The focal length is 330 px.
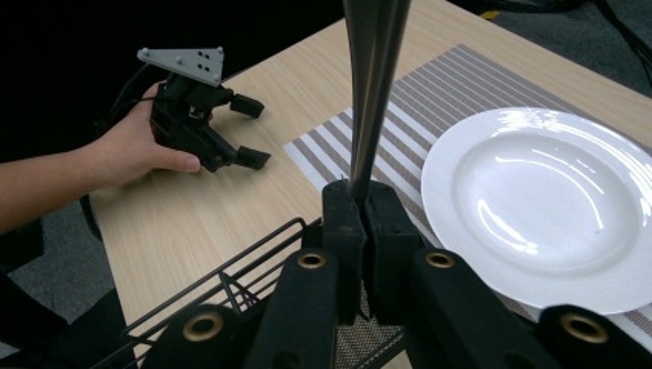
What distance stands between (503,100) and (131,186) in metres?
0.473

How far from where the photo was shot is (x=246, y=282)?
32.8cm

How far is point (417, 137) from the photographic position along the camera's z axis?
393 mm

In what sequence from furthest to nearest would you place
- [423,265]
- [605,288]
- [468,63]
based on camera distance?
1. [468,63]
2. [605,288]
3. [423,265]

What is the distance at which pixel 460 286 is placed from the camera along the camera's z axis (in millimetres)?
64

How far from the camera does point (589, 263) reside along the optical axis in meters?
0.276

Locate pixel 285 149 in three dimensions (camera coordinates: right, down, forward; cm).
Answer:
(-4.9, -4.4, 41.4)

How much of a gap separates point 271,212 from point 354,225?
0.965 feet

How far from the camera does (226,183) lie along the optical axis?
39.9cm

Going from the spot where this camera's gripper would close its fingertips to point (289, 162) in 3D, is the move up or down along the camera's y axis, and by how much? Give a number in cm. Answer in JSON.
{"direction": "up", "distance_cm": 3.6}

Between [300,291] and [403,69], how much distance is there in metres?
0.452

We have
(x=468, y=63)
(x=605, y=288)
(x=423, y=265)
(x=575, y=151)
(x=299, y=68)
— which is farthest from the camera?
(x=299, y=68)

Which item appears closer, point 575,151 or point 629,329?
point 629,329

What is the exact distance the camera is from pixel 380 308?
8.1 centimetres

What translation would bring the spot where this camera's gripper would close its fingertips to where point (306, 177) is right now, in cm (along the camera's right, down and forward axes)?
(-3.0, -1.7, 27.4)

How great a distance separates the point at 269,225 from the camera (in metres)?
0.360

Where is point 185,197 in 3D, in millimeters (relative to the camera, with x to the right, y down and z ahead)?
(-165, 15, 395)

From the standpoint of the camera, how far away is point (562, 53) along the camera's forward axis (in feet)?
4.288

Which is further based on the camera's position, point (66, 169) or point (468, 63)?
point (468, 63)

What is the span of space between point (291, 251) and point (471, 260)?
0.167 meters

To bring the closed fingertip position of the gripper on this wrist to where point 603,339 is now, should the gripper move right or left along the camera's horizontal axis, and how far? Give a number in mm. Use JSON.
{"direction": "right", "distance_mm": 36}

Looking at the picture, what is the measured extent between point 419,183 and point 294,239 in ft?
0.655

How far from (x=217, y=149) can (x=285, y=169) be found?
82 mm

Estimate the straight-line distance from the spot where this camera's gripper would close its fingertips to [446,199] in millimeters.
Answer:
228

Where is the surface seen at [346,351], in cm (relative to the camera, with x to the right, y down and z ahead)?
(1.9, 14.1, 28.2)

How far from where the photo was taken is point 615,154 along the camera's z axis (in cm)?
31.0

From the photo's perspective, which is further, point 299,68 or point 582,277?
point 299,68
